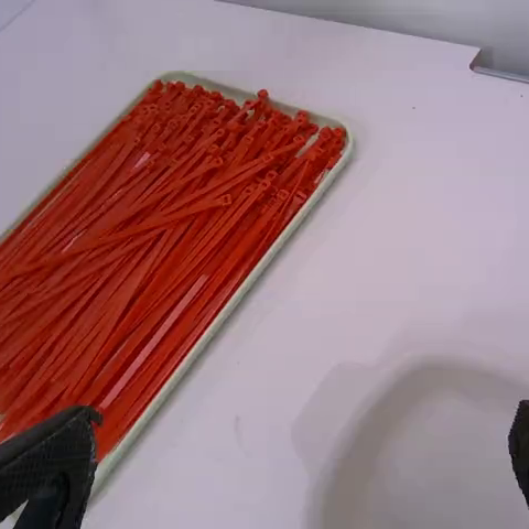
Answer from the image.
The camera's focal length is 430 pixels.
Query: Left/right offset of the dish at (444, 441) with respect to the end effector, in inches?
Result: 3.1 right
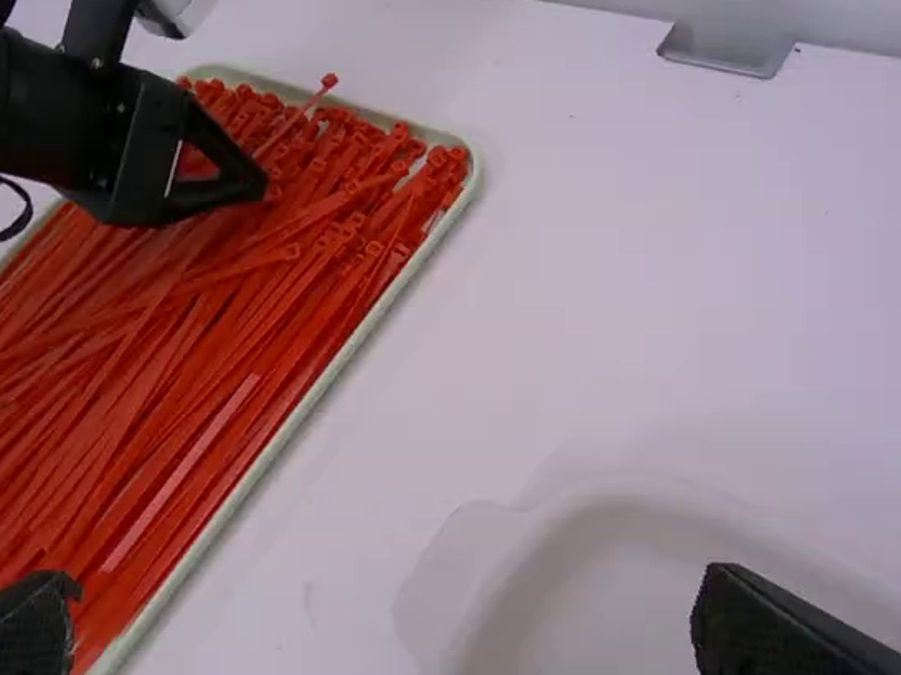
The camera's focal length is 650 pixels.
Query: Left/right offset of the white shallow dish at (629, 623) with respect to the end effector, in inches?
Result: 3.5 right
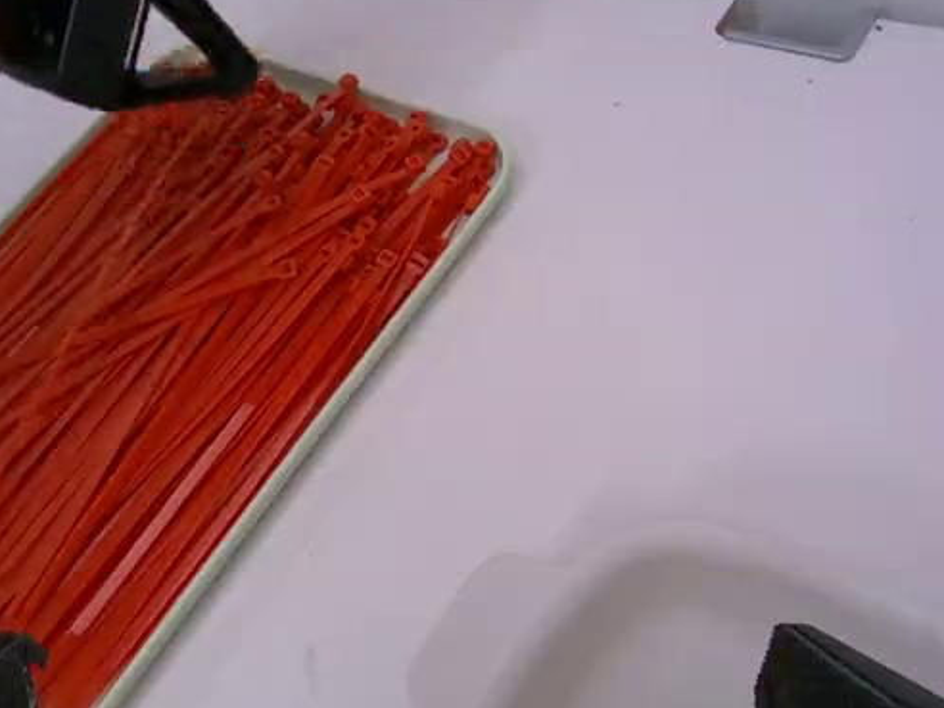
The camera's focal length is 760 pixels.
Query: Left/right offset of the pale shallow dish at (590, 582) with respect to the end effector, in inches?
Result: 2.2 right
